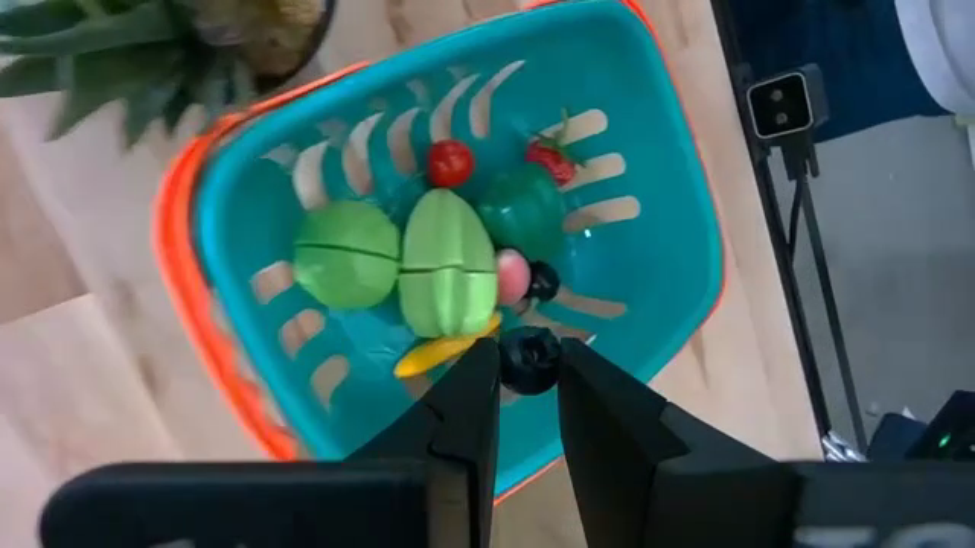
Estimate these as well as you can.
Is the small red ball @ [448, 157] left or right of the gripper, and by how much? -> 1.3 inches left
Quick one: in the hand's frame, is the small red ball @ [448, 157] up or down from the tool line, and how far? -> 1.0 inches up
How far ahead of your fingertips is the small red ball @ [448, 157], counting only the way the gripper faces? -> 6.6 inches
